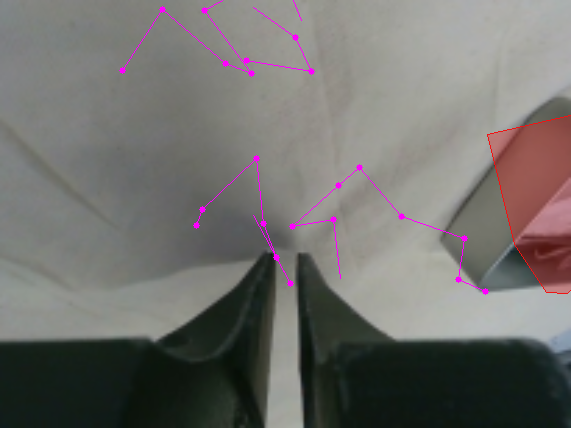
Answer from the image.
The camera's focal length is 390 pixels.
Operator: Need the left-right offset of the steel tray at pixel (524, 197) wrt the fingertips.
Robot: right: 9.4 centimeters
